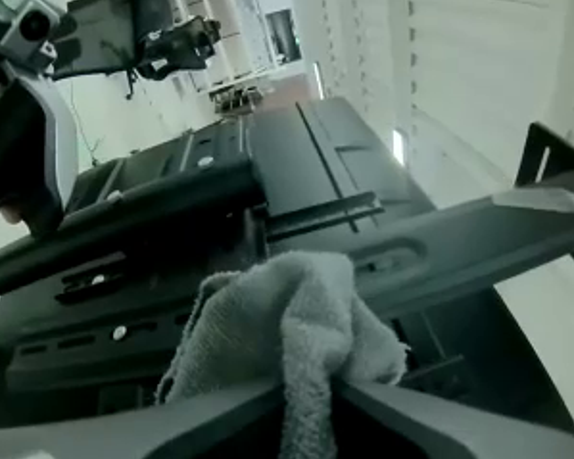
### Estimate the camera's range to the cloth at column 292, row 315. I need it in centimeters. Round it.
10

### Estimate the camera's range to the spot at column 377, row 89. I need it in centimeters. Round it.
346

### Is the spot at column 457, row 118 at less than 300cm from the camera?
Yes.

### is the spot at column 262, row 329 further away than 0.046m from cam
Yes.

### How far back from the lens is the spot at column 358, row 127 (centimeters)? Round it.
56

